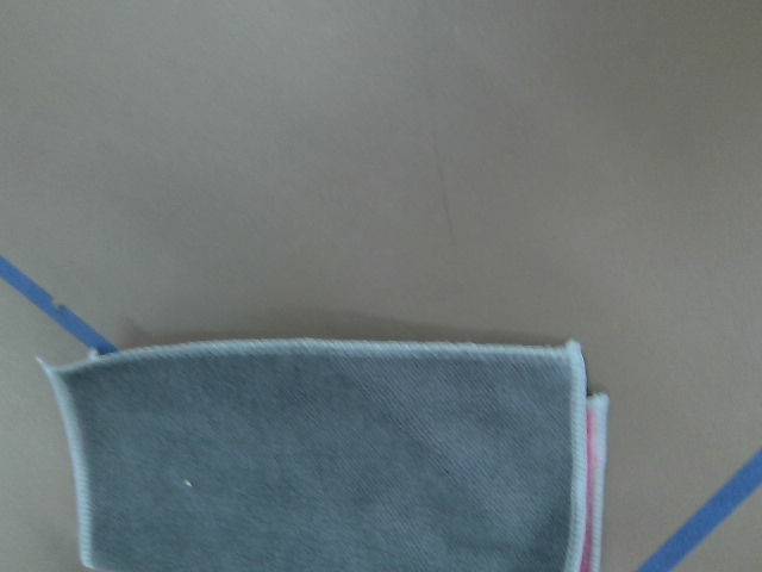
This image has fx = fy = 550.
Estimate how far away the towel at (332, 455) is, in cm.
27.2
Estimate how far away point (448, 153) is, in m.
0.225
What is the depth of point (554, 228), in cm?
22.2
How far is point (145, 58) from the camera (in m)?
0.245
